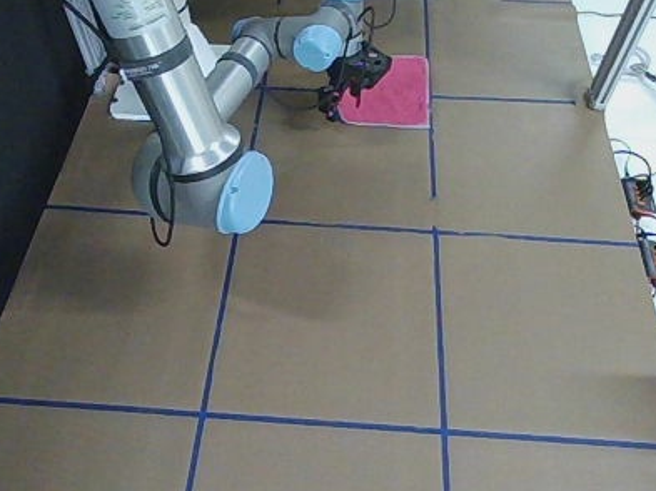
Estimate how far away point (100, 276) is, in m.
1.18
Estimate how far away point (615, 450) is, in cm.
98.6
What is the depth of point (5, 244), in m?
1.31
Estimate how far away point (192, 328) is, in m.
1.11
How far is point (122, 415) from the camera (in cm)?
102.0
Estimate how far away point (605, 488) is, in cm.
95.4
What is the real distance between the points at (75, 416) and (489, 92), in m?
1.13
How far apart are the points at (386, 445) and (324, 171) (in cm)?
59.6
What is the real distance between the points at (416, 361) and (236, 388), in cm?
31.6
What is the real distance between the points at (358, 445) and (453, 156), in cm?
67.6
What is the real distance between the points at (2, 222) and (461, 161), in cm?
99.0
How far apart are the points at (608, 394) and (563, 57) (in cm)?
89.5
